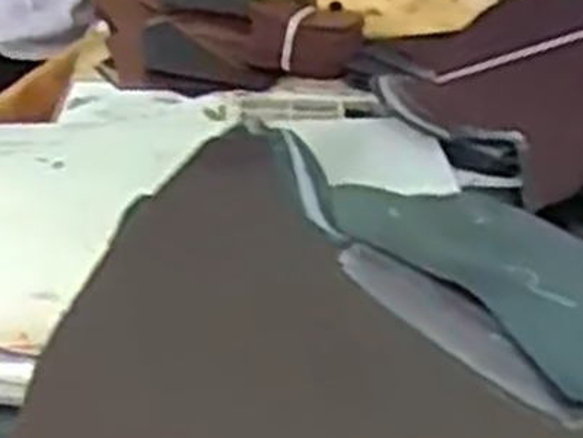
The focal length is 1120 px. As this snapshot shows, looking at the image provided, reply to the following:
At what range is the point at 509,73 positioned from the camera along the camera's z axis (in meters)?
0.726

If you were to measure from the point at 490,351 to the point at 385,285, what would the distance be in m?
0.036

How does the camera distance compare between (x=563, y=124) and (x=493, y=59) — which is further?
(x=493, y=59)

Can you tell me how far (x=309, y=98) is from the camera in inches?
29.54

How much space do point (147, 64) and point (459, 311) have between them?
1.754 feet

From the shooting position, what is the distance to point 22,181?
65.2cm

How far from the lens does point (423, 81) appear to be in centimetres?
73.1

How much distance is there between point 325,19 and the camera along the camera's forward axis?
773 millimetres

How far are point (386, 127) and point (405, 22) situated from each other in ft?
0.440

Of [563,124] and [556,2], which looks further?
[556,2]

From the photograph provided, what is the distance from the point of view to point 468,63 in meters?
0.741

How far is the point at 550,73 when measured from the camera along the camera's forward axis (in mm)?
716

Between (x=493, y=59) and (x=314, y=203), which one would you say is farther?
(x=493, y=59)

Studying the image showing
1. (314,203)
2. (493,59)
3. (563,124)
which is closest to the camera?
(314,203)

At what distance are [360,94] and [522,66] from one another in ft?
0.343

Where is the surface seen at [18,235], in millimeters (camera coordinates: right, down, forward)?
(-168, 10, 683)

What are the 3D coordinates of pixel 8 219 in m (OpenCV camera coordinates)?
(-0.172, 0.001, 0.677)

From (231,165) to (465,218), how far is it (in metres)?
0.076

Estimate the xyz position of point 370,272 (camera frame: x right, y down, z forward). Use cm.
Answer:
(2.3, 1.6, 33.6)

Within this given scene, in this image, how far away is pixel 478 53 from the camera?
74.2 centimetres

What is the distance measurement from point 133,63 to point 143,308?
1.669ft

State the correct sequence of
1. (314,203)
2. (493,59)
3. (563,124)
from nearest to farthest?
(314,203), (563,124), (493,59)

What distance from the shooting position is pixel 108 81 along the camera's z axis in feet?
2.630
